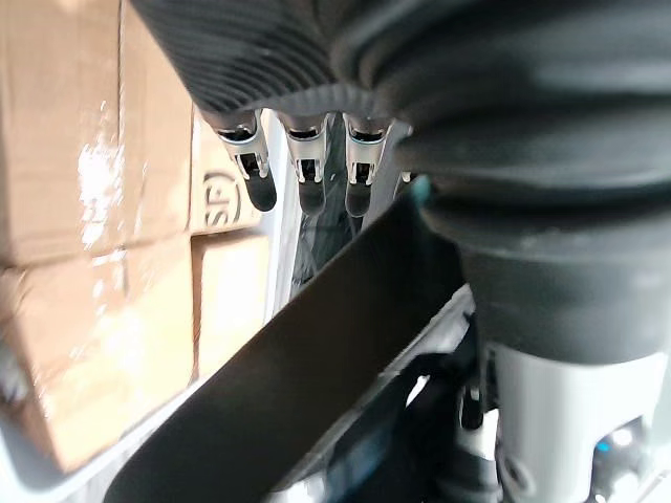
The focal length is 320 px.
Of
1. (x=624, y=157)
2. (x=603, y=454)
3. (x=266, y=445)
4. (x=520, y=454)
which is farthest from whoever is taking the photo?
(x=603, y=454)

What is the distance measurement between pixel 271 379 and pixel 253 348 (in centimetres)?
1.2

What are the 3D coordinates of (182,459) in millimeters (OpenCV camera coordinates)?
(-49, 61, 97)

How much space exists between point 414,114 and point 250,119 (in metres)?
0.07

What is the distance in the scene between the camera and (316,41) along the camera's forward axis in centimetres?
6.2

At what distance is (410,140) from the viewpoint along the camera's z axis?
0.07 m

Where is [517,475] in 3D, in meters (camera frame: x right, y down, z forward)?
(0.040, 0.049, 0.072)

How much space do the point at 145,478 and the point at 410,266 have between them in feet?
0.35

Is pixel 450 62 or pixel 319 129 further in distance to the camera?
pixel 319 129

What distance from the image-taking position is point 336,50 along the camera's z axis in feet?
0.20

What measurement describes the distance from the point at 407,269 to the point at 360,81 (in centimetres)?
5.5

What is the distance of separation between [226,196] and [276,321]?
42.6 cm

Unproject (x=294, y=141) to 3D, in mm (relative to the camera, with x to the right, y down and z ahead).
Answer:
(-24, -58, 153)

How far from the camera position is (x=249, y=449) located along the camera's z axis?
0.10 meters

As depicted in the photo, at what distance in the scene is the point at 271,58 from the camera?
0.228 feet

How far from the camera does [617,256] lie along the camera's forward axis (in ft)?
0.15

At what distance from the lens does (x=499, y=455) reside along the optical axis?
7.7cm

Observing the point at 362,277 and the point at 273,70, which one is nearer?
the point at 273,70

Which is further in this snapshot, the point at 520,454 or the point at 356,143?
the point at 356,143

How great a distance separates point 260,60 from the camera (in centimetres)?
7.1

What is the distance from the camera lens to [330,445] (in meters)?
0.10

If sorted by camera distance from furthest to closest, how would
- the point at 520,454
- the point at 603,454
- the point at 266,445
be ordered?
the point at 603,454 → the point at 266,445 → the point at 520,454

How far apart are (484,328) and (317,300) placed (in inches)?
2.04
